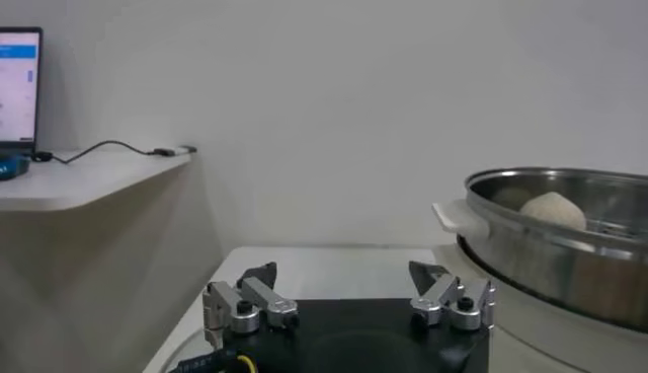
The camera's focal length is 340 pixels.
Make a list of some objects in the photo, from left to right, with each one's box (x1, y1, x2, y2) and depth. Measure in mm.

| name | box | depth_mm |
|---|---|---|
| blue object | [0, 155, 30, 181] | 481 |
| laptop | [0, 26, 43, 156] | 686 |
| metal steamer pot | [433, 168, 648, 332] | 266 |

